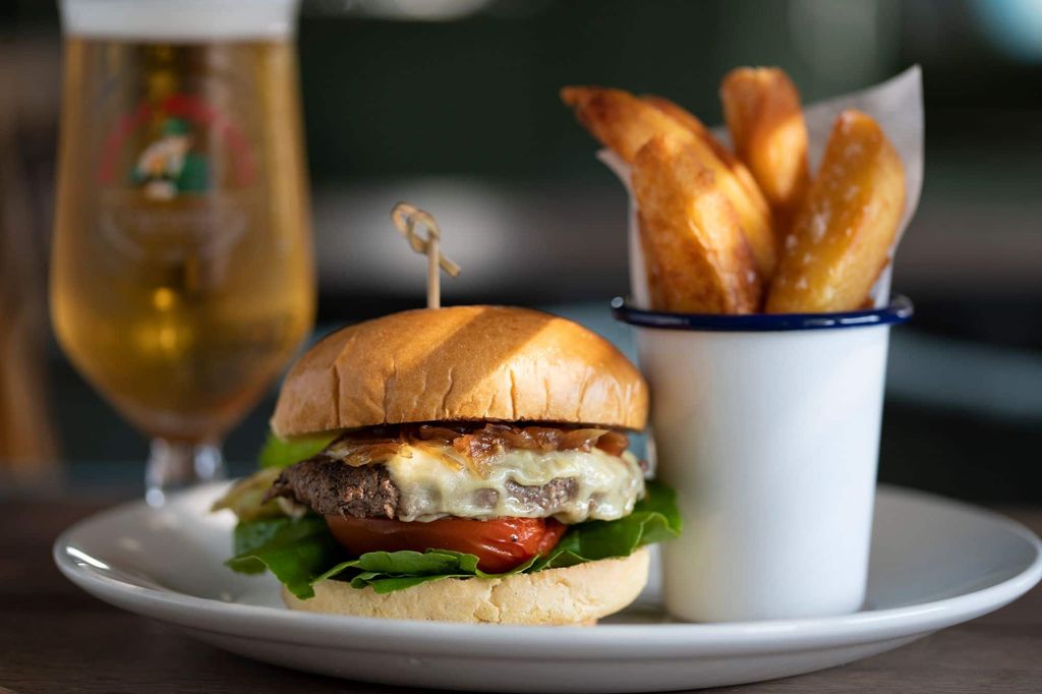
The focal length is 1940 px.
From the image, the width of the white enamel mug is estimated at 9.0 cm.
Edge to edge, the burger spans 12.2 cm.
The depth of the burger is 54.1 cm.
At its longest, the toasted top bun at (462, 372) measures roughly 10.0 cm.
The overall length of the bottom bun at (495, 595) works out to 10.0 cm.
